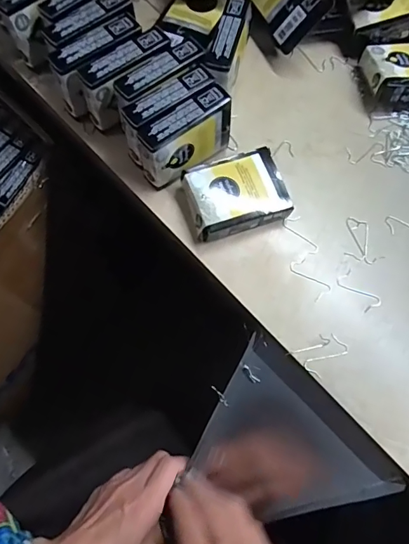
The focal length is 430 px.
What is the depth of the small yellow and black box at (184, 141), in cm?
32.4
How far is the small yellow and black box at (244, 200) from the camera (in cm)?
33.4
